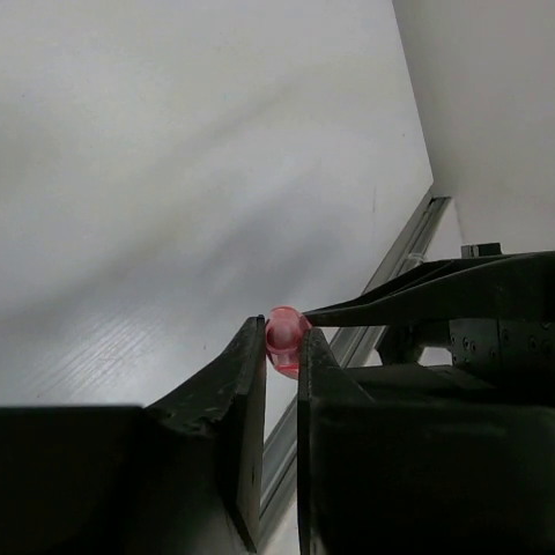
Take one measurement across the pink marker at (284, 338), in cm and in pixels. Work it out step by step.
Real size ≈ 2.0 cm
Endpoints: (276, 369), (293, 309)
Size in pixels = √((293 - 276)² + (369 - 309)²) = 62 px
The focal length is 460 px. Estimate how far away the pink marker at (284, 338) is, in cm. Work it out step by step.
Distance from the camera = focal length · real size / size in pixels = 460 · 2.0 / 62 = 14.8 cm
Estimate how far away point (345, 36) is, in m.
0.520
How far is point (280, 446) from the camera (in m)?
0.402
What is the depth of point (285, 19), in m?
0.425
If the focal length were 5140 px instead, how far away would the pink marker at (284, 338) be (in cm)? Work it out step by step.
Distance from the camera = focal length · real size / size in pixels = 5140 · 2.0 / 62 = 165.8 cm
